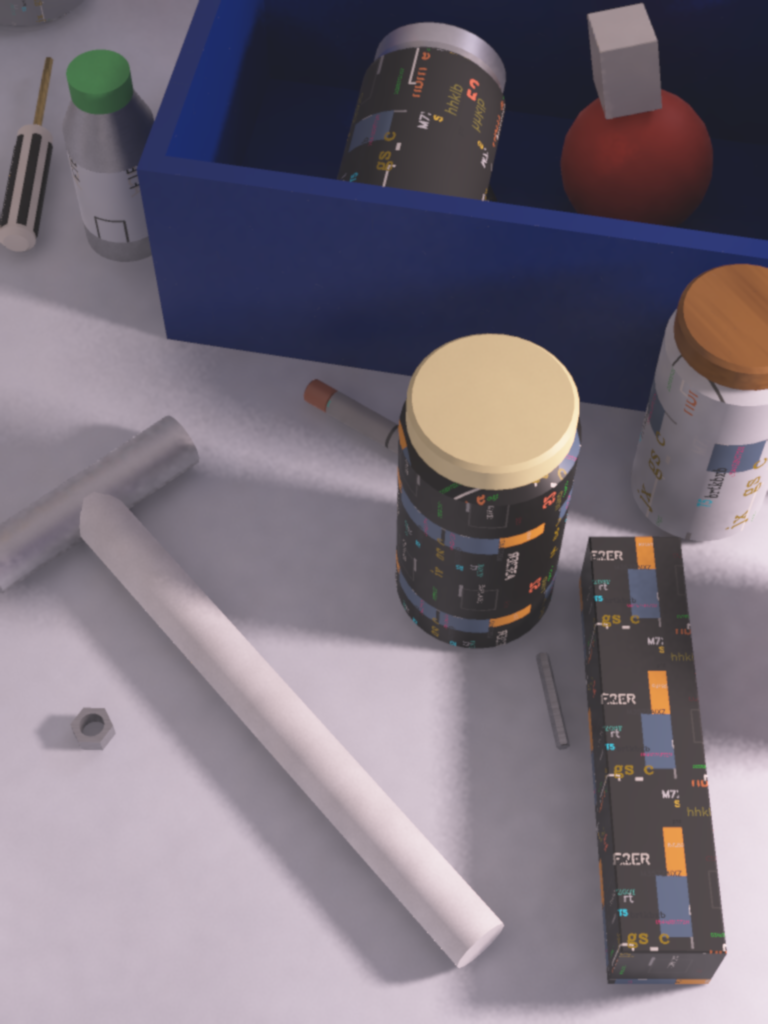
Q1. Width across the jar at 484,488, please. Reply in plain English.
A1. Probably around 2.7 inches.

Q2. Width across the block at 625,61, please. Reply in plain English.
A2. Probably around 1.3 inches.

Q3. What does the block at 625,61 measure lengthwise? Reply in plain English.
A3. Probably 2.0 inches.

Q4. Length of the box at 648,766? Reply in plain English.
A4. Approximately 7.3 inches.

